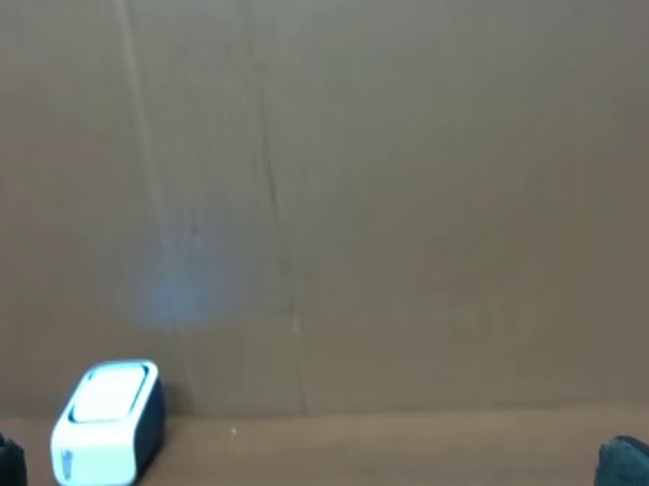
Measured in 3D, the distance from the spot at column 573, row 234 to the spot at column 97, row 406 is 524 mm.
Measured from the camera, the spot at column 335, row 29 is 575 mm away.
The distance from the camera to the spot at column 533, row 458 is 545 mm.
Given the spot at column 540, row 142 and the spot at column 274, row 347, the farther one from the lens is the spot at column 274, row 347.
